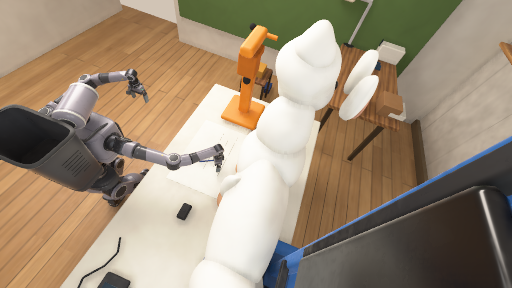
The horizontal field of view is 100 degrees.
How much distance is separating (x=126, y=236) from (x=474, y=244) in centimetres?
152.5

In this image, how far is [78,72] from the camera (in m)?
2.917

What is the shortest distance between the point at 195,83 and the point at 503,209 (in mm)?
3272

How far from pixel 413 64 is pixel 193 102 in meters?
2.845

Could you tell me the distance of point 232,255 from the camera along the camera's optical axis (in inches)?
35.64

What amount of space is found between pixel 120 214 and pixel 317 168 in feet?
6.688

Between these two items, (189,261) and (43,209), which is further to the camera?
(43,209)

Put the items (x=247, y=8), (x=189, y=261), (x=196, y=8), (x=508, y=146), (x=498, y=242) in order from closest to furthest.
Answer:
(x=498, y=242)
(x=508, y=146)
(x=189, y=261)
(x=247, y=8)
(x=196, y=8)

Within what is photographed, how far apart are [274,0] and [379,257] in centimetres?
302.0

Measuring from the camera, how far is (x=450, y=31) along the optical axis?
91.90 inches

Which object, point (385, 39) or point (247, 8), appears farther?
point (247, 8)

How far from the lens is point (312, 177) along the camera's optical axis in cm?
253.9

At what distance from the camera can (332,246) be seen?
0.487 m

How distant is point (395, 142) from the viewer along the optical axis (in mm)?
3065

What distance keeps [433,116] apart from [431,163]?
733mm

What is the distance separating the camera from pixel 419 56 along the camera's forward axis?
8.567 ft

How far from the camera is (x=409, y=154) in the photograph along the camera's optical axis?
2975 mm

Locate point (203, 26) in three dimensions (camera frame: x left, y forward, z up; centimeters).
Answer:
(79.8, 329.4, 178.6)

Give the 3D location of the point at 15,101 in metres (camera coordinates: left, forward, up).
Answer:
(2.795, 2.519, 0.494)

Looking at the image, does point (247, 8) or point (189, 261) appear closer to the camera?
point (189, 261)

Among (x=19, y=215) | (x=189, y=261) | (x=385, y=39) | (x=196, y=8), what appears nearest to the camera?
(x=189, y=261)

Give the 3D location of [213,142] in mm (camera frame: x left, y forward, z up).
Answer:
(342, 1743, 12)

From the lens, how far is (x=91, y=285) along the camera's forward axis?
3.722 feet
